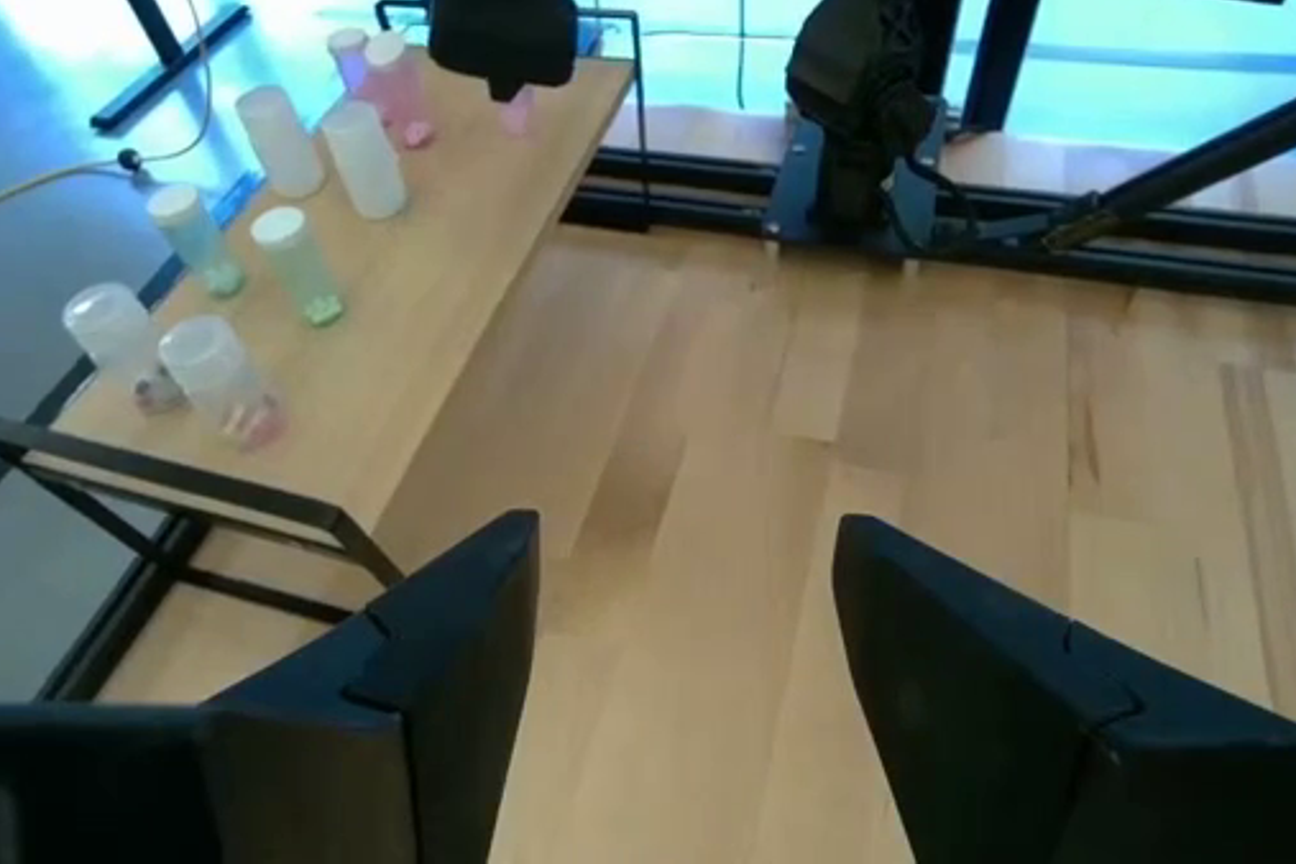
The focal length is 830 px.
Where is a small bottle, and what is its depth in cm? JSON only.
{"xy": [282, 233], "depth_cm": 39.9}
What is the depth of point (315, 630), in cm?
49.7
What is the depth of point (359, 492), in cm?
37.5
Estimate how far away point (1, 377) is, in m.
1.954
